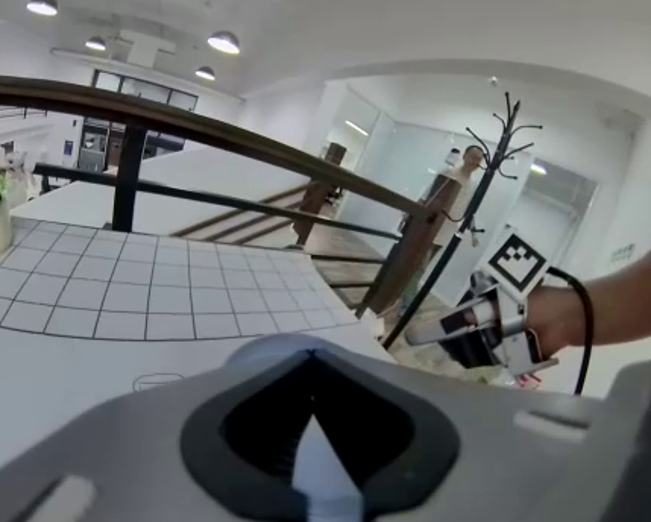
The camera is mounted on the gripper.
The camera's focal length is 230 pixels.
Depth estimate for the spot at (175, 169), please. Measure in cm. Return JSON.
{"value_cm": 163.2}
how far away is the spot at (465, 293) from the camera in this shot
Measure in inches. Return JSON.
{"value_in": 119.0}
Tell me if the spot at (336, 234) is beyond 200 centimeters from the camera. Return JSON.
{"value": true}
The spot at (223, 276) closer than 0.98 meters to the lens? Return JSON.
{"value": true}
